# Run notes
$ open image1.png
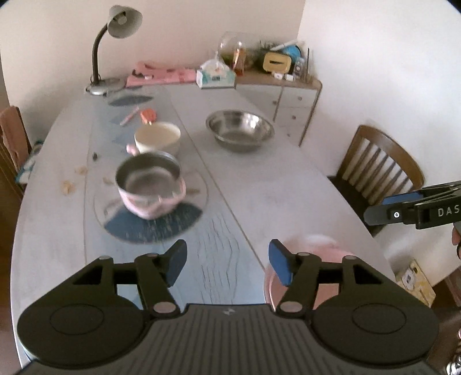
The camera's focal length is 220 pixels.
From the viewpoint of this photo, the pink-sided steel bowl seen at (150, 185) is 411 mm away.
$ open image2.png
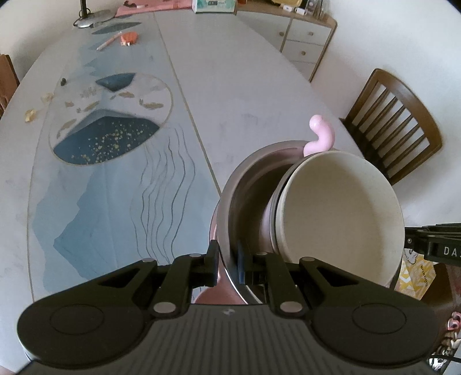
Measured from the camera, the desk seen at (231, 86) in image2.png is 394 mm away.
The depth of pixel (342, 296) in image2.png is 60 mm.
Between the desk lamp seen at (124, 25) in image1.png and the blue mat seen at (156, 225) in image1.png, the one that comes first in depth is the blue mat.
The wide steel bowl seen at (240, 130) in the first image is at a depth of 640 mm.
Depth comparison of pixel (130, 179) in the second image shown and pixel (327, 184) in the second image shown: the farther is pixel (130, 179) in the second image shown.
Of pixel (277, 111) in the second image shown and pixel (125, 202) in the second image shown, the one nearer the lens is pixel (125, 202) in the second image shown.
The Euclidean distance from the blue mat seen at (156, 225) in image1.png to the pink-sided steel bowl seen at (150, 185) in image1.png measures 84 mm.
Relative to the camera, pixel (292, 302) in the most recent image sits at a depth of 60 mm.
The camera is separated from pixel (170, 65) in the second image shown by 412 mm.
